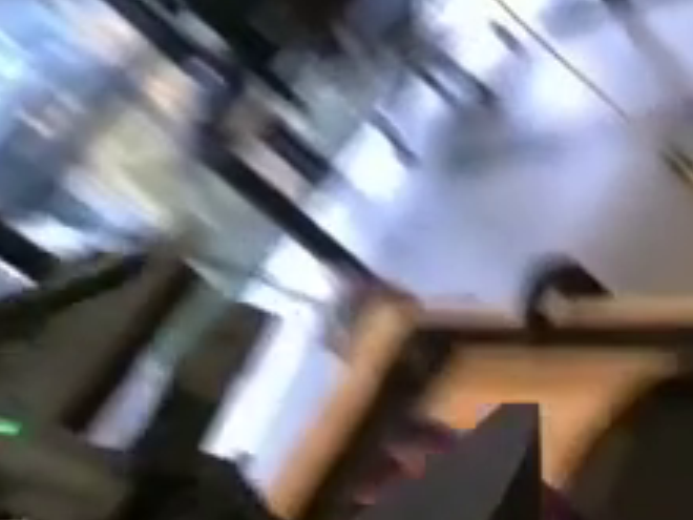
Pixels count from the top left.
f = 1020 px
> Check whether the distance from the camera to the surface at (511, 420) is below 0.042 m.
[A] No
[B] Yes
A
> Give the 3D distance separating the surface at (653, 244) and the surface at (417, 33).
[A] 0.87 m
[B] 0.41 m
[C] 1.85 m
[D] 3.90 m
C
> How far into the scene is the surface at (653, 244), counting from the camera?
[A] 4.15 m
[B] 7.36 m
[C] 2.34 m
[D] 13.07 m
C
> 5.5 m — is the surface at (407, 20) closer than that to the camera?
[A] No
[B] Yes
B
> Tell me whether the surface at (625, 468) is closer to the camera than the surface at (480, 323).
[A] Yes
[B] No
A
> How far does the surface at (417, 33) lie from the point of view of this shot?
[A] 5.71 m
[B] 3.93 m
B
